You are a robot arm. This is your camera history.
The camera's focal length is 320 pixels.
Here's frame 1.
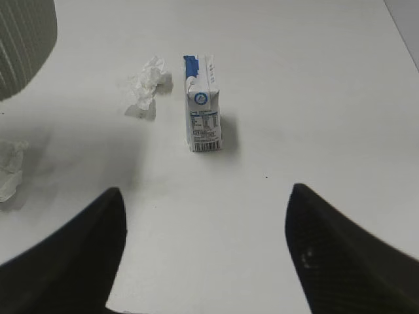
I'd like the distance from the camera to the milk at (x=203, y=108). Approximately 320 mm.
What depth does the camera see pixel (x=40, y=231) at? Approximately 322 mm.
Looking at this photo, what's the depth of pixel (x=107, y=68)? Approximately 495 mm.
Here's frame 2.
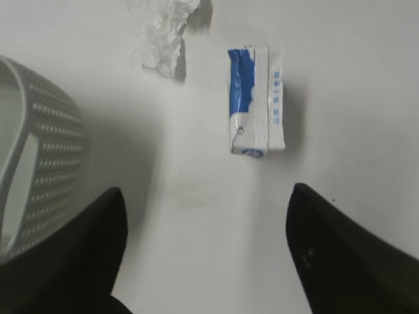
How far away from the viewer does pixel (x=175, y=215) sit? Approximately 281 mm.
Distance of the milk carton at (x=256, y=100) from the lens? Approximately 175 mm.
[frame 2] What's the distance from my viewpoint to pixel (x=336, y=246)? Approximately 82 mm.
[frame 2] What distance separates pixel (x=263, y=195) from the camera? Approximately 272 mm.
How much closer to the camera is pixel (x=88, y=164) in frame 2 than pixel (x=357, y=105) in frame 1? 140 mm.
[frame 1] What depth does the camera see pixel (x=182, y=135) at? Approximately 403 mm.
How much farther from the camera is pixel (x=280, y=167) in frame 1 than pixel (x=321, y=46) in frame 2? 95 mm.
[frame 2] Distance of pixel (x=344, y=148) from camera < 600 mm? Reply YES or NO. YES.
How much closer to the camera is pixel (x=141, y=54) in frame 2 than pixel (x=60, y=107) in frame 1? 145 mm.
